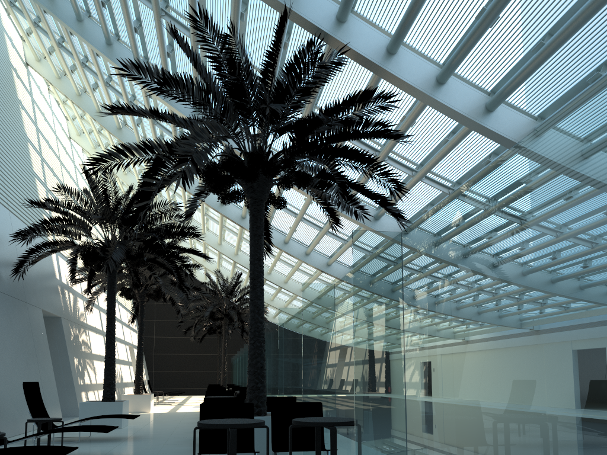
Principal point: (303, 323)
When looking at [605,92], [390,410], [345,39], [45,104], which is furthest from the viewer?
[45,104]

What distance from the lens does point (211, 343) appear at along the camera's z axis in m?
38.0

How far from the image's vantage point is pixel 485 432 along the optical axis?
3.52 m

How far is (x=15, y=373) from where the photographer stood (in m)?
11.8

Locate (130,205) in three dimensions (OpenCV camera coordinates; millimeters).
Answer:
(-4478, -3069, 13395)

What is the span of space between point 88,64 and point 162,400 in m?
15.5

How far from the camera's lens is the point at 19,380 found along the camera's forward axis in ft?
39.1

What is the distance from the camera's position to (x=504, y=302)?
10.9 feet

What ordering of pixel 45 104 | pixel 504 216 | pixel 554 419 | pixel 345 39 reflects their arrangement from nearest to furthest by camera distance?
pixel 554 419, pixel 504 216, pixel 345 39, pixel 45 104

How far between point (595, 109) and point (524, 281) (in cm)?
98

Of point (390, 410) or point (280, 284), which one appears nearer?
point (390, 410)

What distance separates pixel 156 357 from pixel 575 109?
36705 mm

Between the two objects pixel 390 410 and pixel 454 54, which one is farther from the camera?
pixel 454 54

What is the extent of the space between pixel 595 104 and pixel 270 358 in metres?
11.2

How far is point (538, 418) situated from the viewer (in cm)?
295

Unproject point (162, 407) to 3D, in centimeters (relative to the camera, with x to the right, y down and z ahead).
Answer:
(-602, 357, 2201)

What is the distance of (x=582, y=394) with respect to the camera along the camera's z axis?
2.61 meters

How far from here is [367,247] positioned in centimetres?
507

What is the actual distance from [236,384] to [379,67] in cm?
2062

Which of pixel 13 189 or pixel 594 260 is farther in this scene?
pixel 13 189

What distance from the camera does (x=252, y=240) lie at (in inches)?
329

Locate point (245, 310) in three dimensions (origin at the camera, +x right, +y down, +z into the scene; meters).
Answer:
(-3.07, -0.68, 27.21)

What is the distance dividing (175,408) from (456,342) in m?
18.6
